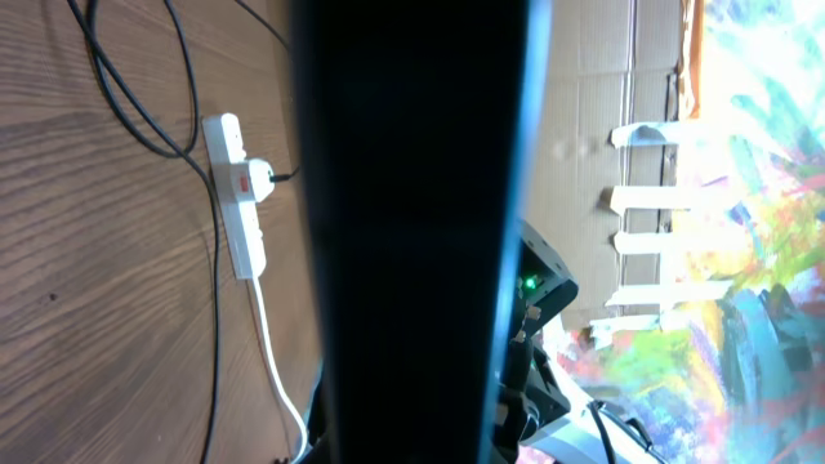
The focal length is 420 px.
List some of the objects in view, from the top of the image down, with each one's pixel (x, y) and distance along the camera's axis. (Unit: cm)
cardboard sheet: [612, 65]; 89.8 cm
white power plug: [241, 183]; 49.2 cm
colorful abstract painting: [744, 379]; 116.0 cm

